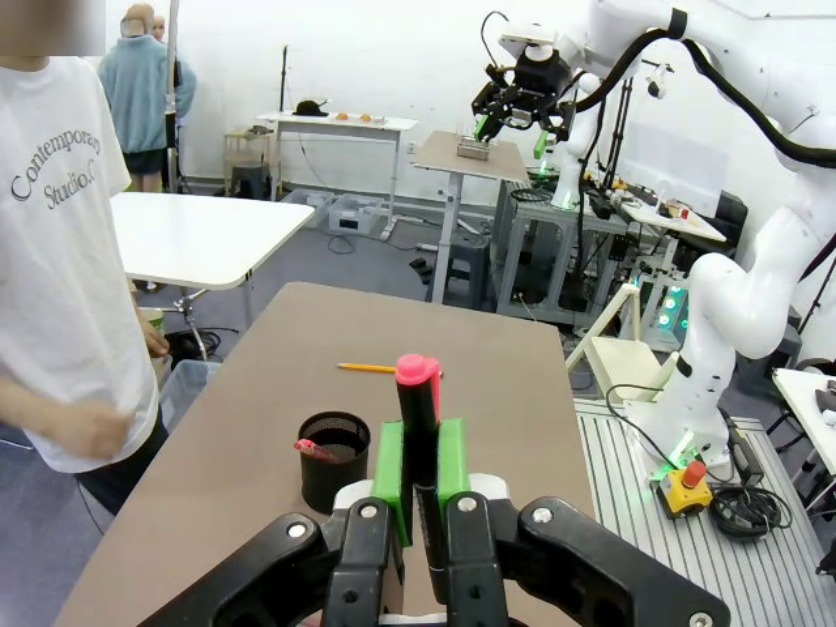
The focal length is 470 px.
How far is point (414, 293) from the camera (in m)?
3.05
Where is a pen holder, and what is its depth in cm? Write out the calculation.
Position in the image: (337, 431)
Edge pixels: (301, 463), (366, 463)
Apparent size = 366 - 301 = 65 px
Actual size ≈ 7.3 cm
Depth = focal length · actual size / apparent size = 470 · 7.3 / 65 = 52.8 cm
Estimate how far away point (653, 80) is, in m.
2.32
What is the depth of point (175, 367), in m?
1.87
